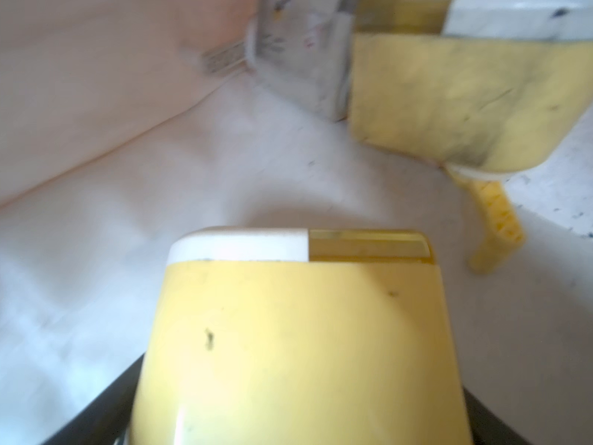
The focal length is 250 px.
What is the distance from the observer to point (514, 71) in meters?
0.09

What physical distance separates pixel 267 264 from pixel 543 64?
0.353ft

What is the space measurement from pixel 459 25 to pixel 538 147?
55 millimetres

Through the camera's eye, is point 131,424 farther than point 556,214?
No

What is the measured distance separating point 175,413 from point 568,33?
14.5 cm

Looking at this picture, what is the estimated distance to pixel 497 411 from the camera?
105mm

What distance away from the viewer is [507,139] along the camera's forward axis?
4.09 inches

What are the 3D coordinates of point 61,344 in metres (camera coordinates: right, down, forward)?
(-0.090, 0.044, 0.090)

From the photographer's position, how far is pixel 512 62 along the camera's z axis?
3.49 inches

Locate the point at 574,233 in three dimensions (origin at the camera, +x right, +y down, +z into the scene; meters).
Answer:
(0.141, 0.005, 0.136)

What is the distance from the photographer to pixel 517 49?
0.283 feet

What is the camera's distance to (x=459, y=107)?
0.343 feet

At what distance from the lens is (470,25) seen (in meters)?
0.09

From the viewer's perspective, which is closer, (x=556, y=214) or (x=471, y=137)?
(x=471, y=137)

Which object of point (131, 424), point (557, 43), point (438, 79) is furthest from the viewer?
point (438, 79)

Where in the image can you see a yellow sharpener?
[299, 339]

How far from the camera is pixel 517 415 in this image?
105 millimetres

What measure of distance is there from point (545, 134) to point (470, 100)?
0.095 feet
